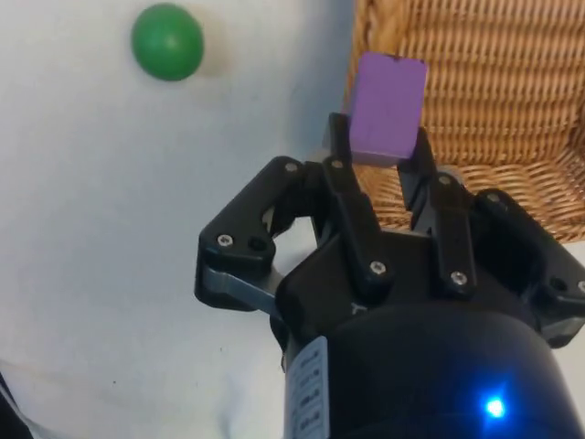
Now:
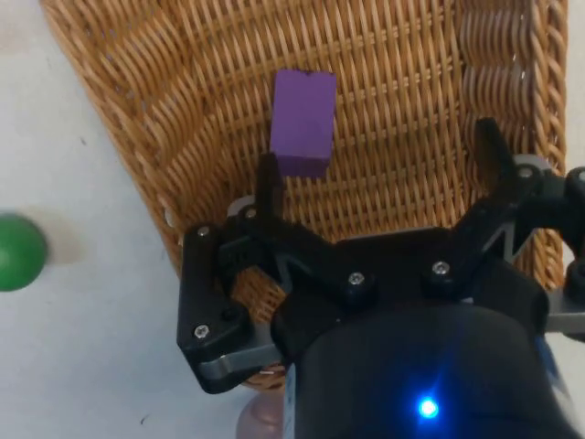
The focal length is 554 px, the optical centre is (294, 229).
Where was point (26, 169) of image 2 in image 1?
out of view
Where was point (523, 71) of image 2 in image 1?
out of view
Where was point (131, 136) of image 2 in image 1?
out of view
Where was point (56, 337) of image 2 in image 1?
[162, 149]
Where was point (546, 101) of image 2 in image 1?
out of view
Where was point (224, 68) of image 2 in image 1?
out of view
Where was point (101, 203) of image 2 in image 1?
[264, 21]
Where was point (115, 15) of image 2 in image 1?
out of view
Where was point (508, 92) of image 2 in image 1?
out of view
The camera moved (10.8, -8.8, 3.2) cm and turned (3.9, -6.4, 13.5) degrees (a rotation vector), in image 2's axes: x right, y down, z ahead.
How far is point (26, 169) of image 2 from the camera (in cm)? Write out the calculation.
Same point in image 1: out of view, so can't triangulate
Estimated depth ≈ 31.5 cm
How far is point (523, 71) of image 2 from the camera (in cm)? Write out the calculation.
Same point in image 1: out of view, so can't triangulate
Estimated depth ≈ 23.4 cm
